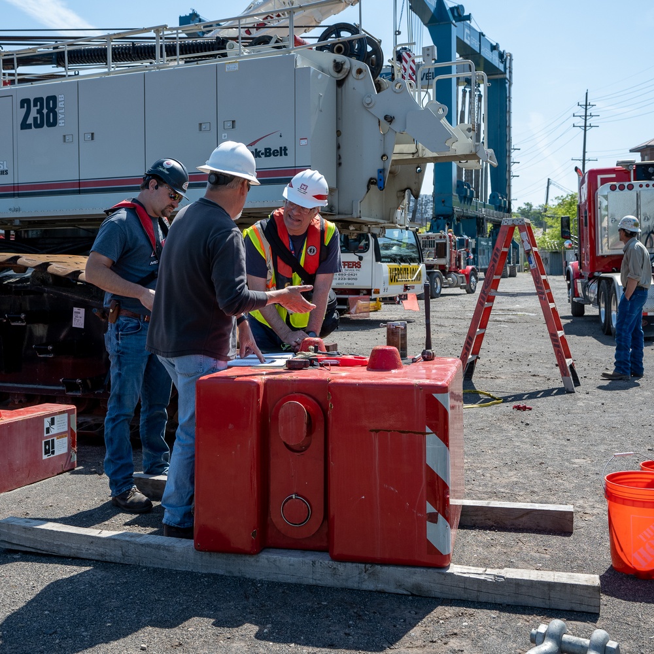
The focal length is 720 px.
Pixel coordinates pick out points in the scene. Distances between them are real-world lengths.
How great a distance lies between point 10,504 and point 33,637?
185 centimetres

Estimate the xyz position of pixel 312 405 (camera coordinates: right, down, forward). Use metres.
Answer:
(-0.07, 0.35, 3.25)

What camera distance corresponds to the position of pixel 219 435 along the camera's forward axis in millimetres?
3285

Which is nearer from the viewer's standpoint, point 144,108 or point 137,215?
point 137,215

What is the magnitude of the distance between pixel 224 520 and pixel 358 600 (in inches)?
27.5

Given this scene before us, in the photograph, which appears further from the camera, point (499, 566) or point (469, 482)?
point (469, 482)

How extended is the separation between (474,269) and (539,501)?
2842 centimetres

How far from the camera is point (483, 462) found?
544 cm

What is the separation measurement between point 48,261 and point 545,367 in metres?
7.02

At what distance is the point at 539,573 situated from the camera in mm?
3080

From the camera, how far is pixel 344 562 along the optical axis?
3.20 m

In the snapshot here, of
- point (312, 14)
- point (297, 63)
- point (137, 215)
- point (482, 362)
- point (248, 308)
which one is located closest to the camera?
point (248, 308)

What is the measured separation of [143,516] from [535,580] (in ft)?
7.61

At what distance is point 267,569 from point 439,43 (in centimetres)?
3485

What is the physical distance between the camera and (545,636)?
2625 mm

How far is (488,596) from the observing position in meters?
3.05

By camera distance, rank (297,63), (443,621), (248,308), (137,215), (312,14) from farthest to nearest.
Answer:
(312,14) > (297,63) > (137,215) > (248,308) > (443,621)

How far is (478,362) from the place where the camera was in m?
10.8

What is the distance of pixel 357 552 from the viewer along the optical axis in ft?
10.4

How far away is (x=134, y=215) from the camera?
4391mm

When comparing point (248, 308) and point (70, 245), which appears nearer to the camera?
point (248, 308)

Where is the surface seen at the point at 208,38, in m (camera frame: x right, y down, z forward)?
(-1.75, -4.26, 10.68)

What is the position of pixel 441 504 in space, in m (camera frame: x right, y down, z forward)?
(0.49, 0.76, 3.08)
